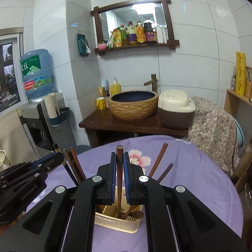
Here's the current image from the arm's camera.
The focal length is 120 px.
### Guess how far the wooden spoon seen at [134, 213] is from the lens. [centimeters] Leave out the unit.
16.6

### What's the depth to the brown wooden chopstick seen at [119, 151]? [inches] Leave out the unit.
4.6

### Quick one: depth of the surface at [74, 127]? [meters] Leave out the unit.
1.013

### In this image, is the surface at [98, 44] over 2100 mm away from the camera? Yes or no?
no

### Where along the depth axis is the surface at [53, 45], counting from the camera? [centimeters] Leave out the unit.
67.2

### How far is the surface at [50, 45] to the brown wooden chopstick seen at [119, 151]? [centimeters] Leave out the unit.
108.3

